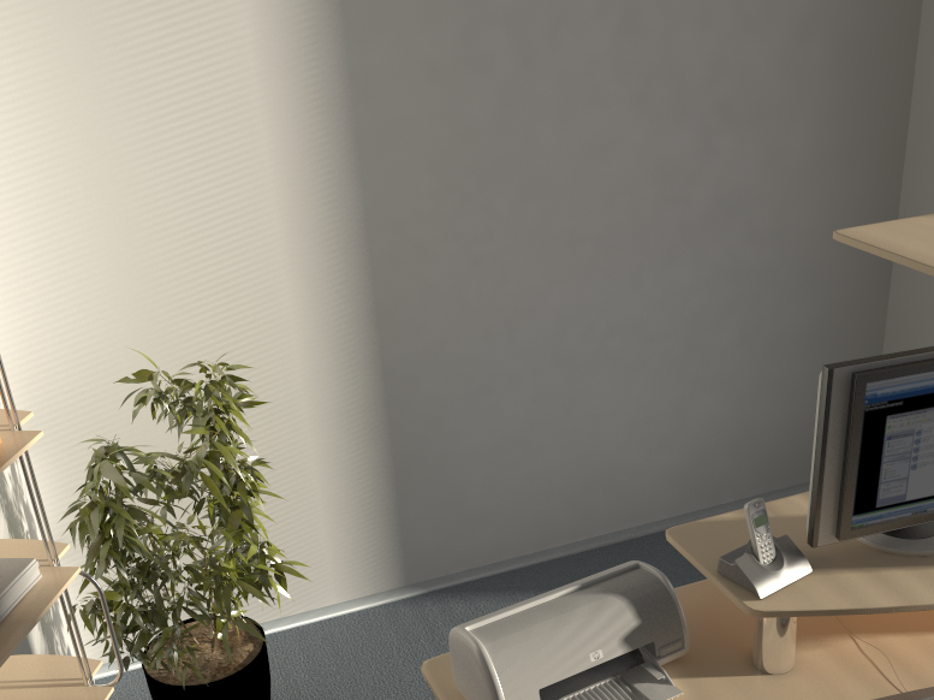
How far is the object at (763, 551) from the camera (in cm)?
204.6
